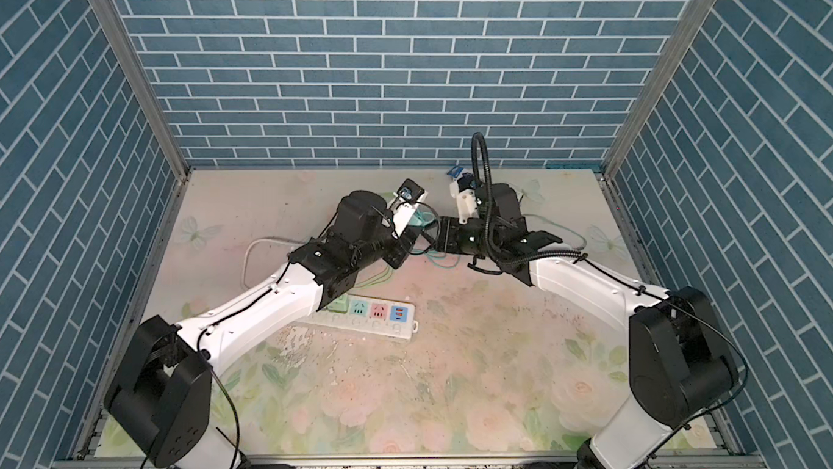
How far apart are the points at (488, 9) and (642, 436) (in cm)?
79.9
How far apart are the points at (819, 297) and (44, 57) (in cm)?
130.0
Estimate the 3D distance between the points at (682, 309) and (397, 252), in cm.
39.2
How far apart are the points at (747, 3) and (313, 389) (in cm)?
108.3
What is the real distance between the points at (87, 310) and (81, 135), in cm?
33.7
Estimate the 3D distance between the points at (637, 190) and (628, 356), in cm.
78.9
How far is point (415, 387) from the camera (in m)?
0.867
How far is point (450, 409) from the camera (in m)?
0.842
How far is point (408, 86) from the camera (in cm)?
107.6
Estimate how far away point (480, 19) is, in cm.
95.4
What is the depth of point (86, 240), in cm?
87.5
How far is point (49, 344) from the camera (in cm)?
76.2
